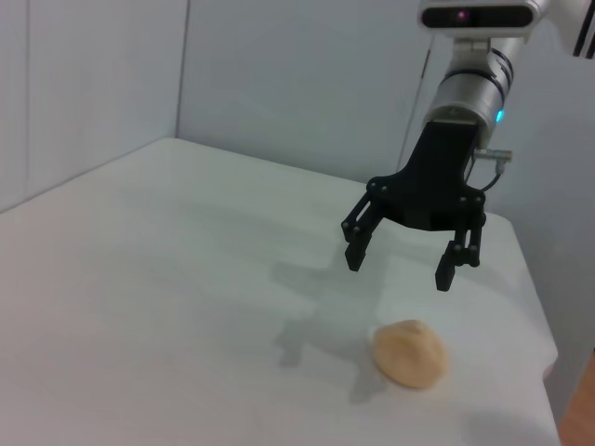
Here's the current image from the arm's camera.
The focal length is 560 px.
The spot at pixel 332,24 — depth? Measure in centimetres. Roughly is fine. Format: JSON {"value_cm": 87}
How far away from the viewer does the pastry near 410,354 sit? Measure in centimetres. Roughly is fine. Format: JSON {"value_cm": 46}
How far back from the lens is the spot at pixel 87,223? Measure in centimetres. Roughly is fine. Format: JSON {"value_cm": 62}
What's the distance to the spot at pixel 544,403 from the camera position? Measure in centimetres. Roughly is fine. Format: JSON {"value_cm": 48}
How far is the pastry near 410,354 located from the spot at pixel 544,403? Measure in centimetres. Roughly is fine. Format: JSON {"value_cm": 13}
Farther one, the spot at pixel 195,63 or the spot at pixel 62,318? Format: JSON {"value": "spot at pixel 195,63"}
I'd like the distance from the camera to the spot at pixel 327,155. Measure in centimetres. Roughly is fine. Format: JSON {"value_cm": 94}
